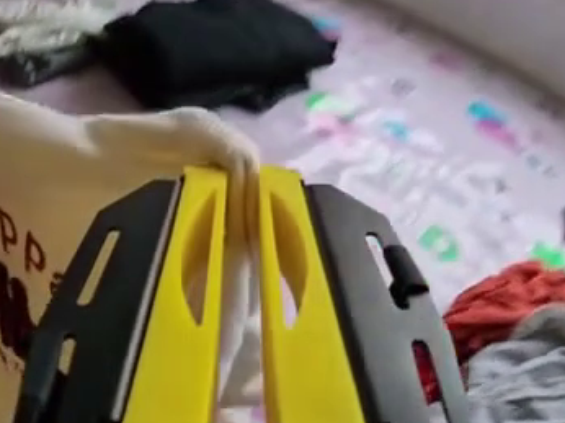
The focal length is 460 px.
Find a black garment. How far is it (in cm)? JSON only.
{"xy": [252, 51], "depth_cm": 114.7}
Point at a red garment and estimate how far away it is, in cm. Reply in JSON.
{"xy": [487, 312], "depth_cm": 64.5}
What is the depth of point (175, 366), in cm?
6.8
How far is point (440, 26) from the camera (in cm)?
178.9
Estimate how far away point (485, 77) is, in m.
1.520
